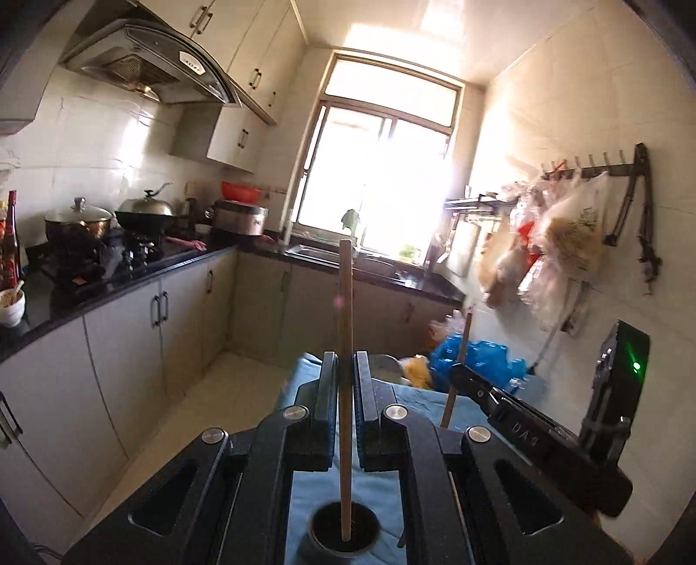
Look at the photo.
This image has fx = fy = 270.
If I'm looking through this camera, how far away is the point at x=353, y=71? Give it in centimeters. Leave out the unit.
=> 177.4
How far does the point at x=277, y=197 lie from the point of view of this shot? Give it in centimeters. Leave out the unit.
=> 198.6
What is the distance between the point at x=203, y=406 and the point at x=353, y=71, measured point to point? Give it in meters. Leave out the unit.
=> 2.753
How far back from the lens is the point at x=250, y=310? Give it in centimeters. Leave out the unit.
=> 166.9
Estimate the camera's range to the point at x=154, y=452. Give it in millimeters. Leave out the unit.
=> 802
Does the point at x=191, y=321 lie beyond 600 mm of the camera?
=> yep
